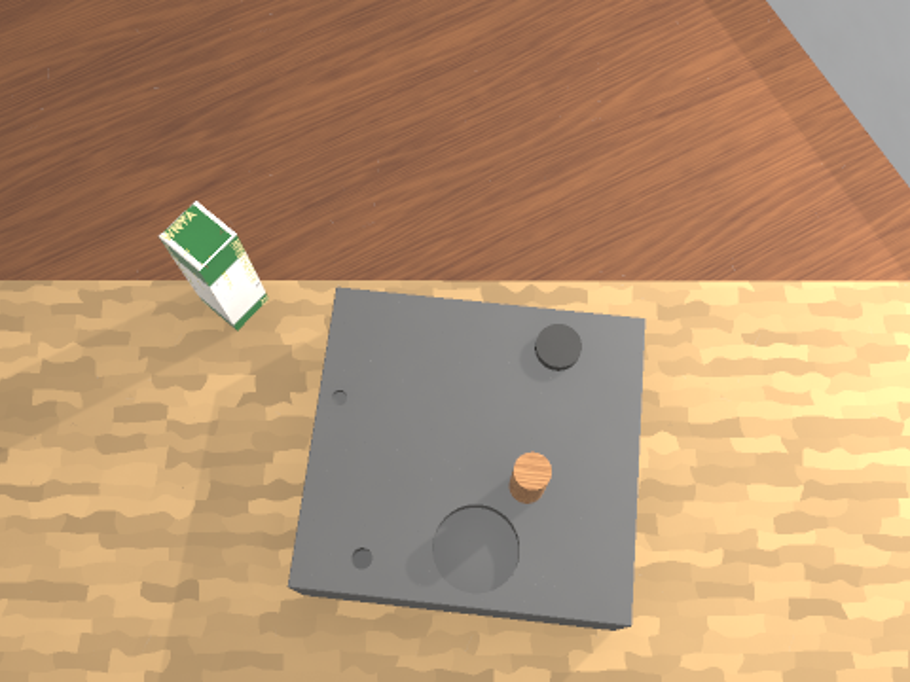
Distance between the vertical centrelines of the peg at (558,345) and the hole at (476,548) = 125 millimeters
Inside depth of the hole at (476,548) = 11 millimeters
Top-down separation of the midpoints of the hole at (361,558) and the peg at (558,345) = 164 millimeters
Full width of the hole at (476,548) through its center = 48 millimeters
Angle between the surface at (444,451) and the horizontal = 0°
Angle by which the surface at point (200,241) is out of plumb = 90°
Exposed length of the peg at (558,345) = 7 millimeters
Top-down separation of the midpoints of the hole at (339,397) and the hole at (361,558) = 93 millimeters
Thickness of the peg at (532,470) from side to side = 20 millimeters
